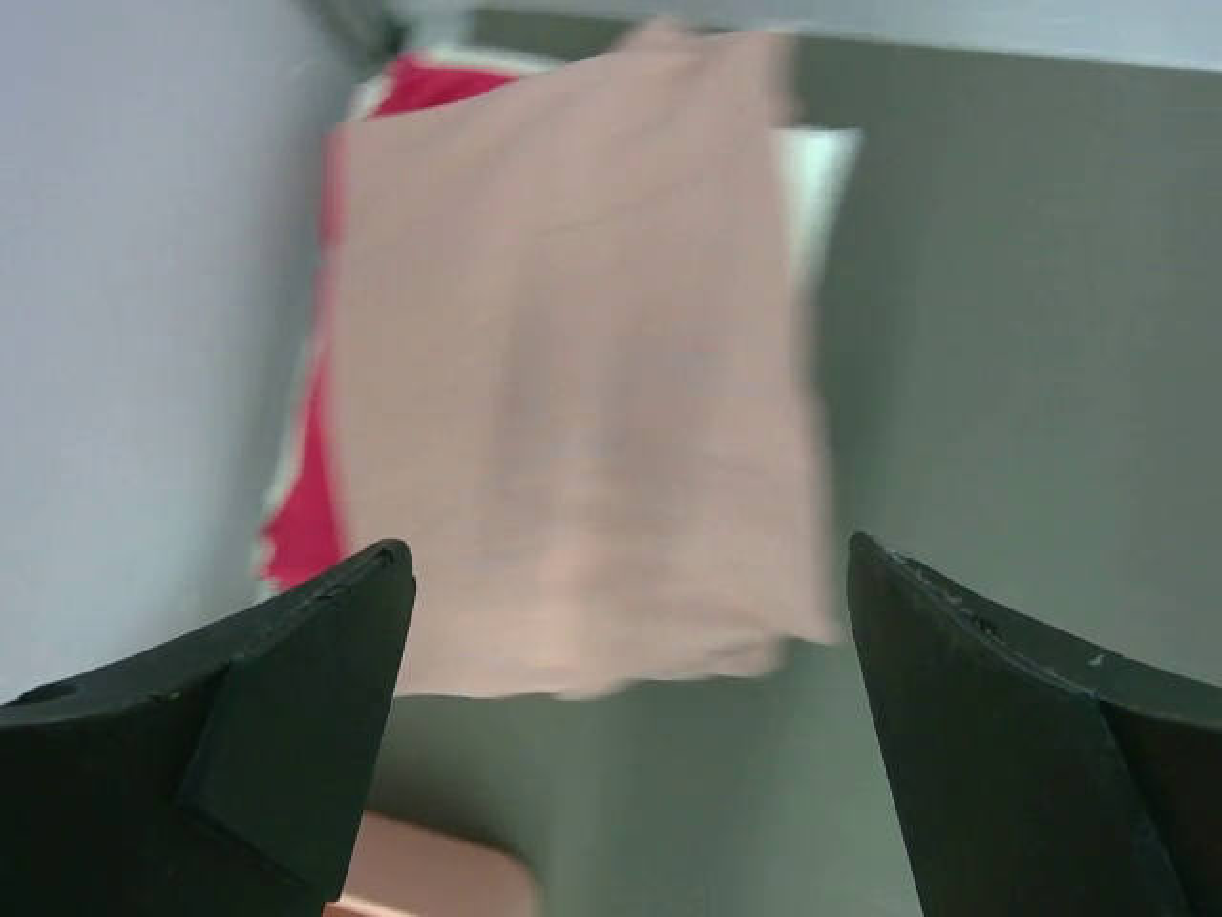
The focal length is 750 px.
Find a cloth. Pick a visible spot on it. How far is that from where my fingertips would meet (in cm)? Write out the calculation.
Where the fingertips would meet: at (625, 556), depth ≈ 14.9 cm
Cloth: at (569, 411), depth ≈ 29.7 cm
Forward = object depth - fingertip depth = 29.7 - 14.9 = 14.8 cm
Right of the fingertips ≈ -2.1 cm
Down from the fingertips ≈ -3.8 cm
Distance = √(forward² + right² + down²) = √(14.8² + (-2.1)² + (-3.8)²) = 15.4 cm
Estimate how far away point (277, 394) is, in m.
0.418
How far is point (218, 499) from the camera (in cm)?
40.0
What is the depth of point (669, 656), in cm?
28.8
